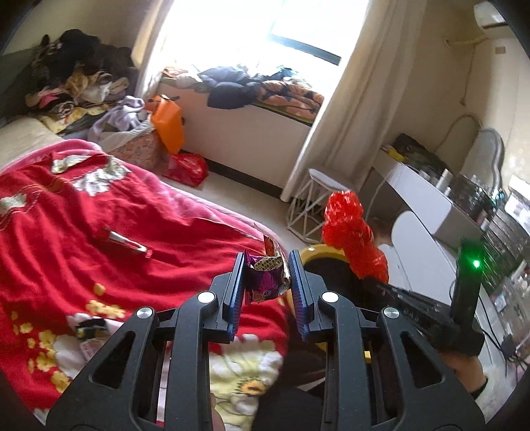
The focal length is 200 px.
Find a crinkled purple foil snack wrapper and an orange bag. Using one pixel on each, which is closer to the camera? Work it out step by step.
Crinkled purple foil snack wrapper: at (267, 280), depth ~ 10.2 cm
Orange bag: at (166, 117), depth ~ 122.9 cm
Comparison: 10.2 < 122.9
Closer to the camera: crinkled purple foil snack wrapper
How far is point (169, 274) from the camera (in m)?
0.26
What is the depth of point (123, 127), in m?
1.04
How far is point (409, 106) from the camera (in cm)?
107.7
